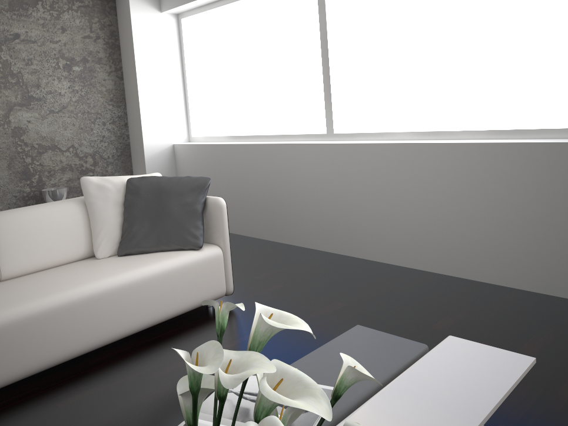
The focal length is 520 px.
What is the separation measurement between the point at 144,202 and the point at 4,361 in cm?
116

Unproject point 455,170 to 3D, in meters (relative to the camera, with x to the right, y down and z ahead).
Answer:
(1.08, -0.27, 3.26)

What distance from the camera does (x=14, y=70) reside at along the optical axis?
4615 millimetres

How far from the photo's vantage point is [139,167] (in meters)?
5.43

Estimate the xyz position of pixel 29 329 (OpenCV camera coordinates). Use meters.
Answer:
(-1.12, 0.51, 2.35)

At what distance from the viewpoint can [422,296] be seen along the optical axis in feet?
10.3

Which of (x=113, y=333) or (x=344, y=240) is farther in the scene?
(x=344, y=240)

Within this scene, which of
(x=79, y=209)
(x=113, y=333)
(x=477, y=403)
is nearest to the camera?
(x=477, y=403)

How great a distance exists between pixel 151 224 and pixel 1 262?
80cm

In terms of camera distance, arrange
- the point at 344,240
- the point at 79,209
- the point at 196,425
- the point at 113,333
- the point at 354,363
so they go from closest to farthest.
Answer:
the point at 196,425
the point at 354,363
the point at 113,333
the point at 79,209
the point at 344,240

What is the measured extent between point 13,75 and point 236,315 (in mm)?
3259

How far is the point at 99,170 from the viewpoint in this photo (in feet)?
17.4

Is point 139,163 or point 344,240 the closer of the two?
point 344,240

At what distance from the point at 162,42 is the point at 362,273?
3320mm

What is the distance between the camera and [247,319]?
3.00m

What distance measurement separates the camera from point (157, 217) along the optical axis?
3.11m

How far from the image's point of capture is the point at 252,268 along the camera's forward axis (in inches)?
154

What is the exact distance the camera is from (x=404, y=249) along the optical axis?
3.67m

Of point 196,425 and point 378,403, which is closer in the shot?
point 196,425

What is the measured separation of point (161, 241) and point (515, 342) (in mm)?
1933

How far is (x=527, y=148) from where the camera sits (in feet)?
9.56

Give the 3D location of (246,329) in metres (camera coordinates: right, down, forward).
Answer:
(-0.20, 0.62, 2.87)

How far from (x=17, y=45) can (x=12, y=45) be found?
1.6 inches
